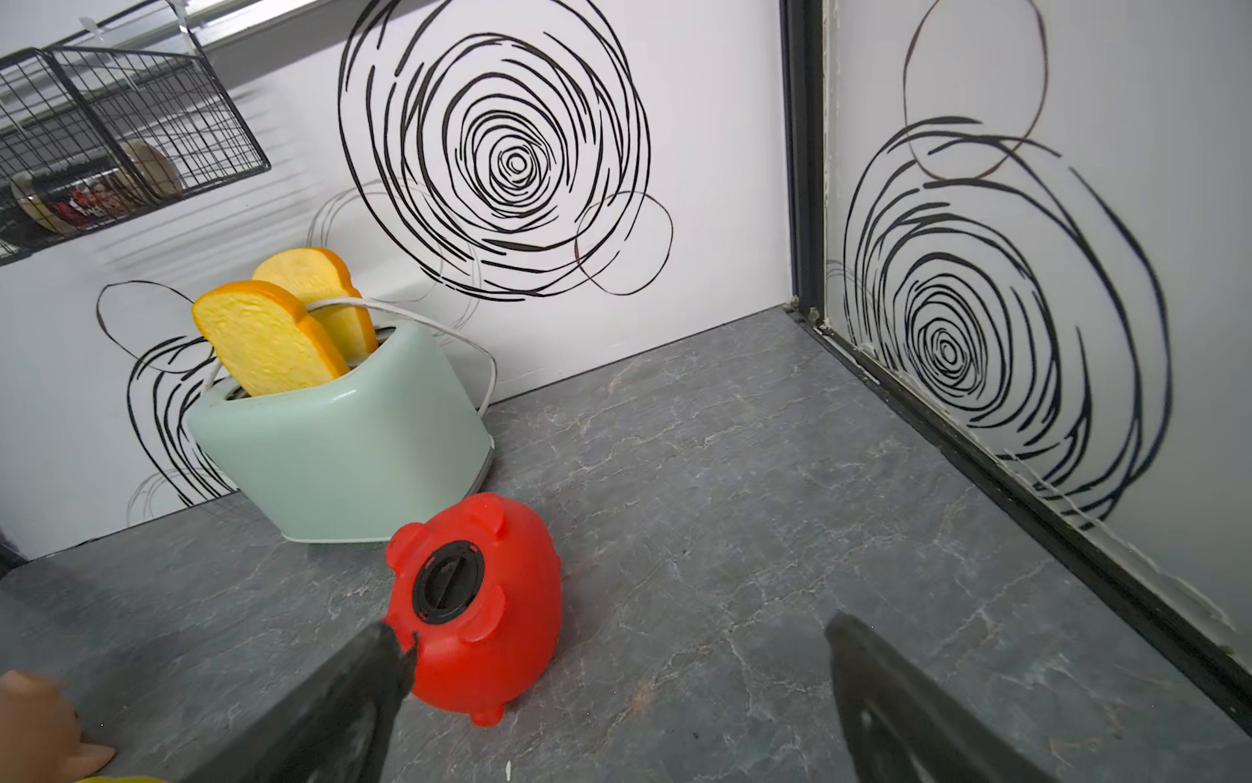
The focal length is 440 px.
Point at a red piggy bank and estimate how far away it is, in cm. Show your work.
Position in the image: (476, 564)
Endpoints: (388, 609), (561, 609)
Span in the image = 561 - 388 = 173 px
Real span: about 9.7 cm
Distance = focal length * real span / span in the image = 440 * 9.7 / 173 = 24.7 cm
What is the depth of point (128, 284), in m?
0.509
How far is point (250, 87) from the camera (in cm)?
42.7
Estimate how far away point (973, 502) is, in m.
0.293
